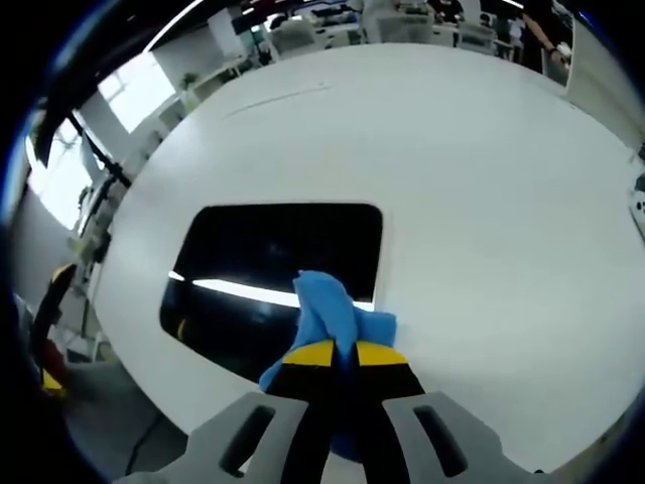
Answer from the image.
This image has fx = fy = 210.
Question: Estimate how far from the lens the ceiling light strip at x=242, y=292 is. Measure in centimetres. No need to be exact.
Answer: 16 cm

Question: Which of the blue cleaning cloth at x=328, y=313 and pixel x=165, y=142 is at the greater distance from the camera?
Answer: pixel x=165, y=142

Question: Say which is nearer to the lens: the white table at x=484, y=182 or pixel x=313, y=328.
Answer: pixel x=313, y=328

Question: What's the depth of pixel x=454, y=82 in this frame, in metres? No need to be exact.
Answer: 0.28 m

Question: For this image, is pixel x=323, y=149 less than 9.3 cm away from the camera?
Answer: nope

